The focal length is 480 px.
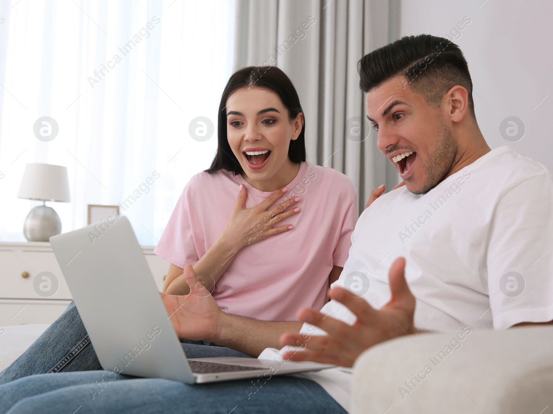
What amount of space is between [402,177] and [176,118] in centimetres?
195

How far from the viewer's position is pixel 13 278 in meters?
2.19

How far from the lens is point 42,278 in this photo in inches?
86.5

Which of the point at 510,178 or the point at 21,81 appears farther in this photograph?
the point at 21,81

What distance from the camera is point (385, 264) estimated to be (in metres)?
0.96

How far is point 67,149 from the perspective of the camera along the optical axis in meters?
2.67

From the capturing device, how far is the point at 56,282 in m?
2.20

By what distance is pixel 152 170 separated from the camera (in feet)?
8.95

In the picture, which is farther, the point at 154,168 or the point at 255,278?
the point at 154,168

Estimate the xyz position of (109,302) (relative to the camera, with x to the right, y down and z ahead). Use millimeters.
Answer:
(-263, 151, 755)

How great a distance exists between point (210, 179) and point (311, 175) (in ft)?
1.06

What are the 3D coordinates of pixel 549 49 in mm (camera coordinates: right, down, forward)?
(693, -401, 1212)

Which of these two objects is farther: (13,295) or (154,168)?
(154,168)

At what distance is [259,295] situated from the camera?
1362mm

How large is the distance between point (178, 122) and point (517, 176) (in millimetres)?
2220

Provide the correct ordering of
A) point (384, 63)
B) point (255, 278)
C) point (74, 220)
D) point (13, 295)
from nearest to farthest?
point (384, 63)
point (255, 278)
point (13, 295)
point (74, 220)

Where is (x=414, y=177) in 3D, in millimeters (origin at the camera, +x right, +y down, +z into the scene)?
(301, -63, 1042)

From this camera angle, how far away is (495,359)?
1.56ft

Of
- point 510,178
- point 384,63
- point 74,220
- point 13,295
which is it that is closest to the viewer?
point 510,178

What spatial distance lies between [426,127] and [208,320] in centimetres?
67

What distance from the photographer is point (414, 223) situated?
3.15 ft

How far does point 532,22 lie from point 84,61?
2.32 m

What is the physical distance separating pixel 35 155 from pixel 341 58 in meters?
1.78
